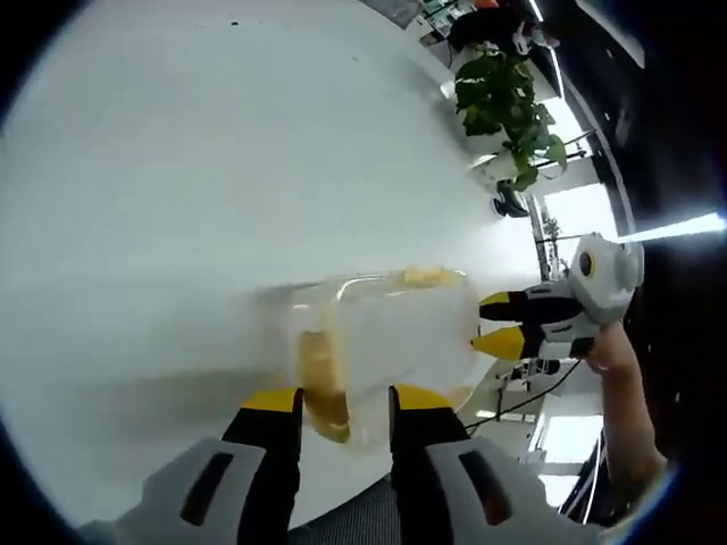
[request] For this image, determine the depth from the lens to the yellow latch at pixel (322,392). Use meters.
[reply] about 0.107 meters
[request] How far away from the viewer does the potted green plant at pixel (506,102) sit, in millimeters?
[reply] about 348 millimeters
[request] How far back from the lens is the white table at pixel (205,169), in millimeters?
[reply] about 138 millimeters
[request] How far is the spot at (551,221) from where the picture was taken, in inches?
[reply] about 118.9 inches
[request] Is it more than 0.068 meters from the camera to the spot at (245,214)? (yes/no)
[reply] yes
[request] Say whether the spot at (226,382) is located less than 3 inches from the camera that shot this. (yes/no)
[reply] no
